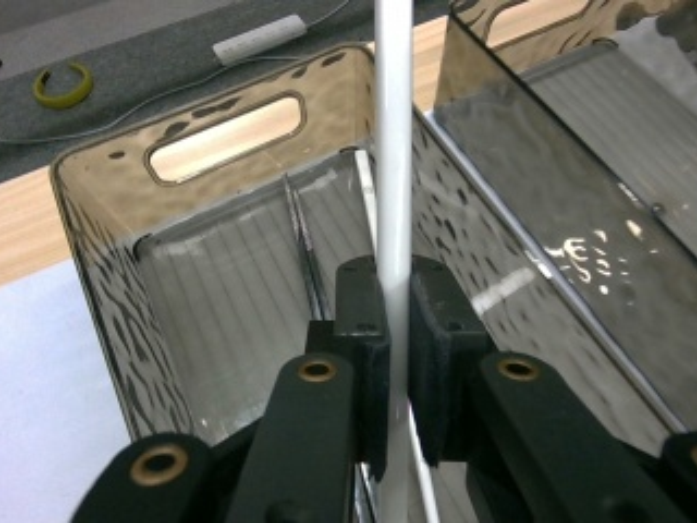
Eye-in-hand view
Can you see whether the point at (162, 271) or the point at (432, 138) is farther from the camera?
point at (162, 271)
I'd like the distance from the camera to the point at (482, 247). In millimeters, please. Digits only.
208
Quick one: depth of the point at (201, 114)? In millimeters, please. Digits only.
222
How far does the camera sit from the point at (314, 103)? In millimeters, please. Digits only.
253
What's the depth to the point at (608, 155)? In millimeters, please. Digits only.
288
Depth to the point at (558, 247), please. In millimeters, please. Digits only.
244
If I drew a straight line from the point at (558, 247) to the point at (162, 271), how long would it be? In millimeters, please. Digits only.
213
